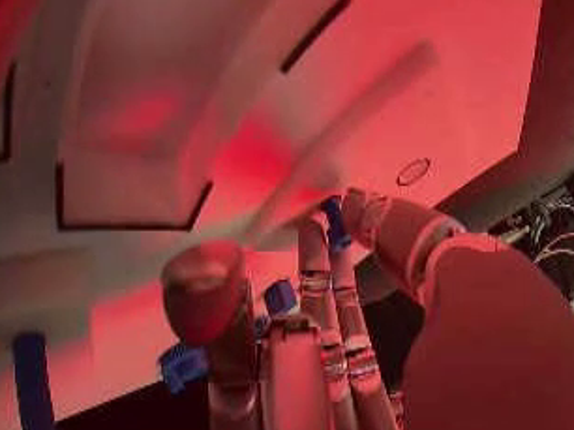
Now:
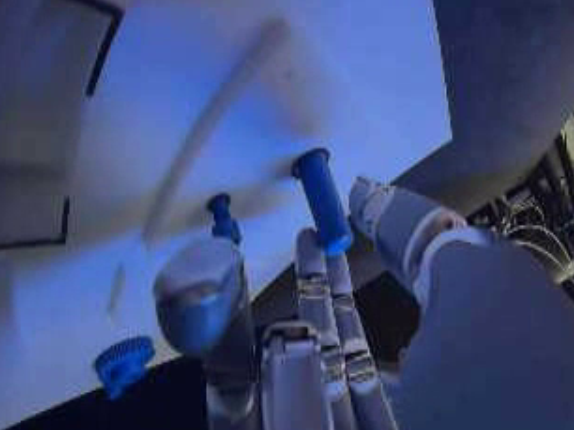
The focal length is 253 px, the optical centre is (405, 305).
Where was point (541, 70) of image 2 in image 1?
out of view
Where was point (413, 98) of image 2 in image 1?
[499, 116]
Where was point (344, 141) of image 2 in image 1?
[440, 153]
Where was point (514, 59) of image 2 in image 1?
out of view
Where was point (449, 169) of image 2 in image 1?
[506, 175]
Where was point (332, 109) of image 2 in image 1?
[439, 124]
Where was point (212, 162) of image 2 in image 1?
[332, 166]
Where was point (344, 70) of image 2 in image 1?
[458, 90]
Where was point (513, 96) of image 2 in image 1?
[571, 110]
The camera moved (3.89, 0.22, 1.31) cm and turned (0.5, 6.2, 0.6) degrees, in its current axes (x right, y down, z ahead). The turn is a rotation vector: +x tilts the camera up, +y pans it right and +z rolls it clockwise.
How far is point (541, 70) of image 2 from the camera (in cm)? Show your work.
Match in image 1: out of view, so can't triangulate
Estimated depth ≈ 16.0 cm
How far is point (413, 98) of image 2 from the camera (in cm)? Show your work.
Match in image 1: (499, 116)
Lens distortion: too large to triangulate
Estimated depth ≈ 13.1 cm
